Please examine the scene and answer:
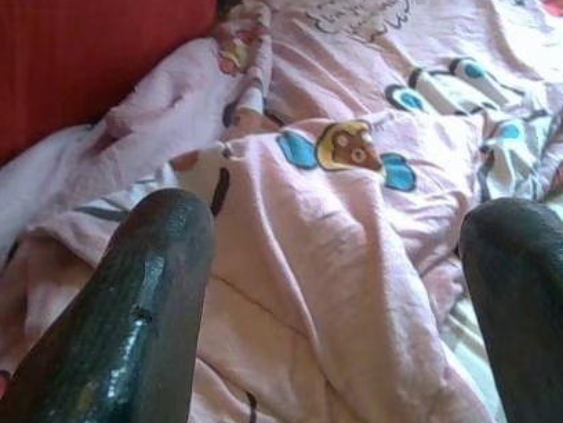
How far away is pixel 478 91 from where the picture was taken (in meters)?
0.538

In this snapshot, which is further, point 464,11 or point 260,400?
point 464,11

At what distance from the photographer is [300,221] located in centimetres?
32.9

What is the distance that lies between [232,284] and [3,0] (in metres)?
0.204

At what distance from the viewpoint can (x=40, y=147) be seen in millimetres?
410

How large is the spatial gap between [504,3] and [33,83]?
1.855 feet

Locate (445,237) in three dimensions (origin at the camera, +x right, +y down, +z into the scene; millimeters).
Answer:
(109, 17, 369)

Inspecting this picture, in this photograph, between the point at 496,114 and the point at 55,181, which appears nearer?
the point at 55,181

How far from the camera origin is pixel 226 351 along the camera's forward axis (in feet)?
1.028

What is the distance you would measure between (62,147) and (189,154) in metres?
0.118

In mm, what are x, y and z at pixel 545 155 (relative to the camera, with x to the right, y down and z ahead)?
(222, -47, 459)

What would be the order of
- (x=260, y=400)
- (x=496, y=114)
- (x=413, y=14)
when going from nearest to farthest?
1. (x=260, y=400)
2. (x=496, y=114)
3. (x=413, y=14)

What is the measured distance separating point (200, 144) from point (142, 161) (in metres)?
0.047

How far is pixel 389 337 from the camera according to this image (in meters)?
0.287

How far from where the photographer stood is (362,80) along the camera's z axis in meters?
0.530

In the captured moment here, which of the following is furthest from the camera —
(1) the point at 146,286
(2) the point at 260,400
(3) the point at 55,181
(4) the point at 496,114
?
(4) the point at 496,114

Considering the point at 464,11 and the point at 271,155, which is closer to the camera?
the point at 271,155

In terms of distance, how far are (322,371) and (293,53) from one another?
35.0 centimetres

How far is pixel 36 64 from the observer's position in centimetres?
36.2

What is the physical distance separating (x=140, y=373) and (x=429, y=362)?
0.801ft

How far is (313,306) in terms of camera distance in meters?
0.314

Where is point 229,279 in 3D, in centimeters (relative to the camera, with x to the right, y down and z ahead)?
(-3.1, 4.1, 33.4)

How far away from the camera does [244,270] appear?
331 mm
